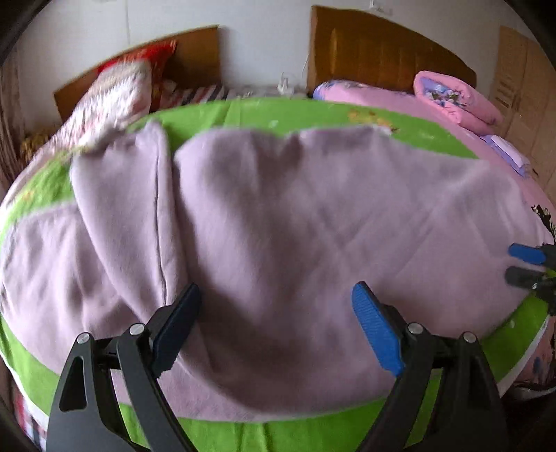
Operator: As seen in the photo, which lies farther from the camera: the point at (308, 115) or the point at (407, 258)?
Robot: point at (308, 115)
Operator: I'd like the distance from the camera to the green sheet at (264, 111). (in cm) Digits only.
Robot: 34.4
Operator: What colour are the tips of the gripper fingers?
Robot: The tips of the gripper fingers are blue.
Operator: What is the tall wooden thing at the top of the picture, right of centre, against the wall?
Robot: It is the headboard of a bed.
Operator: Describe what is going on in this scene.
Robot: A large piece of fabric is spread loosely over a bed in a bedroom, with its left part folded and wrinkled. Black gripper fingers with blue tips reach in from the bottom of the view, and another blue-tipped gripper shows at the right edge. Behind the bed there are headboards, pillows and other bedding.
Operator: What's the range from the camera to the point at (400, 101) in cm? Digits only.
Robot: 93.2
